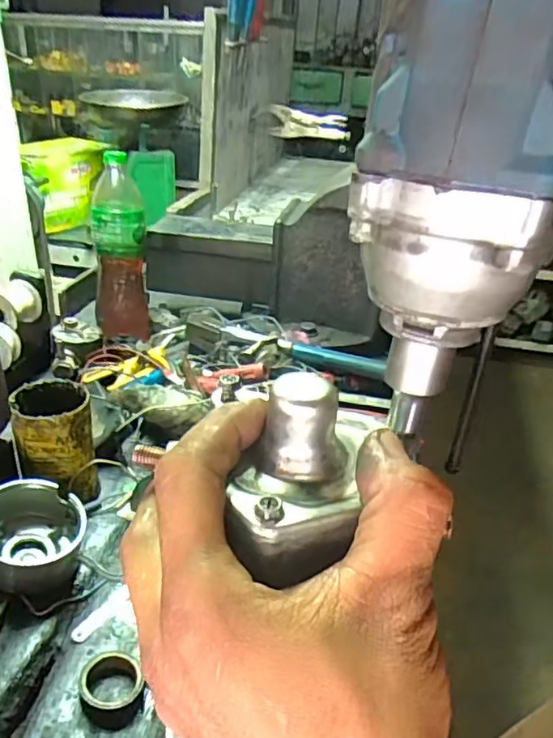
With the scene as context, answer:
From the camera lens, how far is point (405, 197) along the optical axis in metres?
0.17

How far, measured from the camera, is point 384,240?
0.18m

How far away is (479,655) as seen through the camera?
1.45 meters

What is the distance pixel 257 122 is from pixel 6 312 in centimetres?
127.9

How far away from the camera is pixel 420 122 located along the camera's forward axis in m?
0.16

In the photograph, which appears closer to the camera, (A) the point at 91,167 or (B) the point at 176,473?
(B) the point at 176,473

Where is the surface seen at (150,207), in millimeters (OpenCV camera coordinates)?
(-336, -413, 1639)

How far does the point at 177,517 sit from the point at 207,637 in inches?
1.39

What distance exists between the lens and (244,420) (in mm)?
203

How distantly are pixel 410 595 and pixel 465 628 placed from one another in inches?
61.86

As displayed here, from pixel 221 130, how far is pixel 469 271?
4.994ft

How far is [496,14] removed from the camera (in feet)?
0.49

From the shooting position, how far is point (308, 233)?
908mm

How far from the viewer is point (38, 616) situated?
1.515ft

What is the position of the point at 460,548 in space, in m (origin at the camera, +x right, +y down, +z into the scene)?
(0.551, 0.541, 1.750)

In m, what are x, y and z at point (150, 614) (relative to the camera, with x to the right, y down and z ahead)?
(-0.041, 0.080, 0.182)

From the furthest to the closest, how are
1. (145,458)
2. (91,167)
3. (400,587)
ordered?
(91,167), (145,458), (400,587)

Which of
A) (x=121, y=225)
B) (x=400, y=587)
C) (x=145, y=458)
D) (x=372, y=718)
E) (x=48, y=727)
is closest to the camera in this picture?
(x=372, y=718)

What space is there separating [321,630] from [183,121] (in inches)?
72.27

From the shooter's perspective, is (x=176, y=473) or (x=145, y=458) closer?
(x=176, y=473)

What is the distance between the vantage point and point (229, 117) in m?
1.58

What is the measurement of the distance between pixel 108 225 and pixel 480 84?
0.78 metres

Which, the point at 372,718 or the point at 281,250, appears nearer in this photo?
the point at 372,718
